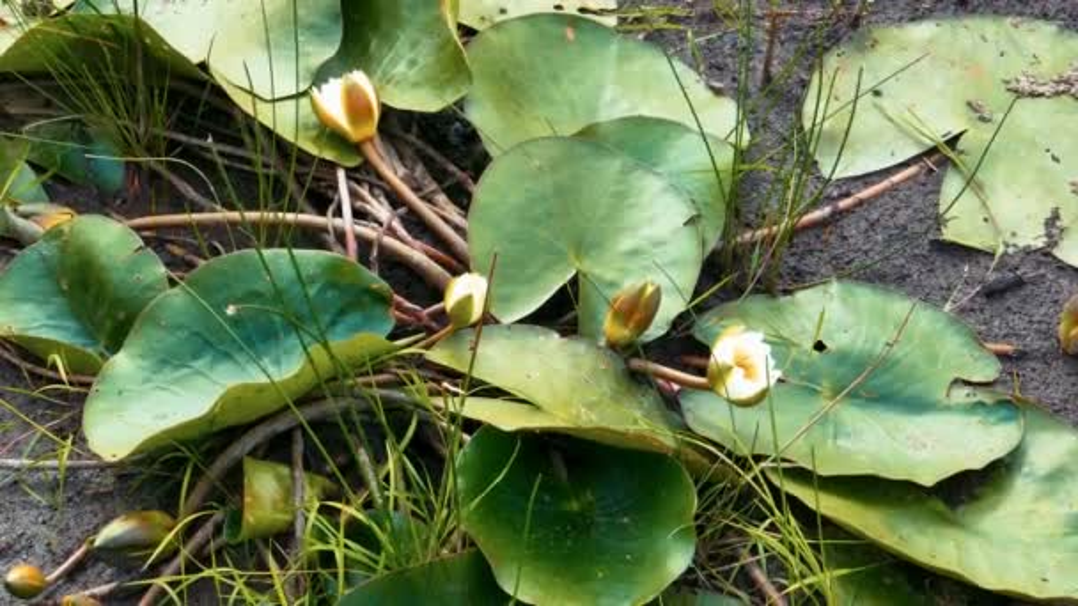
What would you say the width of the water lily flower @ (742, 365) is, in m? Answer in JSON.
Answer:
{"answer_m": 0.06}
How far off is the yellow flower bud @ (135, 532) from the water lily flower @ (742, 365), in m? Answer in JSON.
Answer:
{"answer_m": 0.43}
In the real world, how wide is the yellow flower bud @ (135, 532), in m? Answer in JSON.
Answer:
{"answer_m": 0.03}
